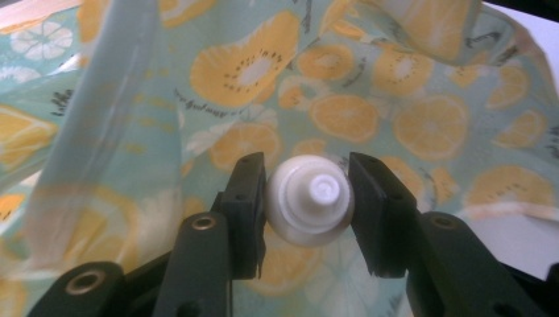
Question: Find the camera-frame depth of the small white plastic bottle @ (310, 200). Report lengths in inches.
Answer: 3.2 in.

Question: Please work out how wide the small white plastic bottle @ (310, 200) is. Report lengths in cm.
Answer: 2.7 cm.

